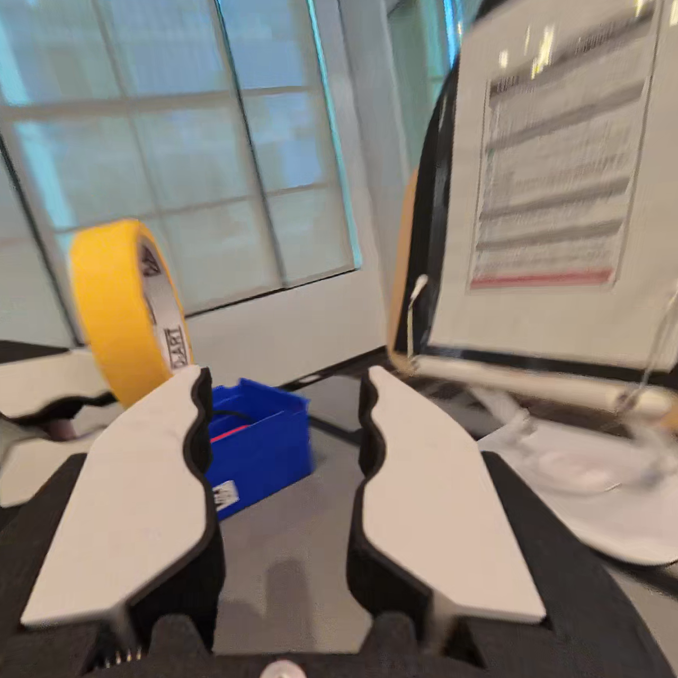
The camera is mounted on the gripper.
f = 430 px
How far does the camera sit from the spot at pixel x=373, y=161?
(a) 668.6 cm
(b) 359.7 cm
b
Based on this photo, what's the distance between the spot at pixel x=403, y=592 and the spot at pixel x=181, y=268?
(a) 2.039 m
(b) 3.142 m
b
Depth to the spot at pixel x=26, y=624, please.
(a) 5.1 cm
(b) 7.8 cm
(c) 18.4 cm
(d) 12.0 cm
a
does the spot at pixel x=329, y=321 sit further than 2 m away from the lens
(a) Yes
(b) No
a
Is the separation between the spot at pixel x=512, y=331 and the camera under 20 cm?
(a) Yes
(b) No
b
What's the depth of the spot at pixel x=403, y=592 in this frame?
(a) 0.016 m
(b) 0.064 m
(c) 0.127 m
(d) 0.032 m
b
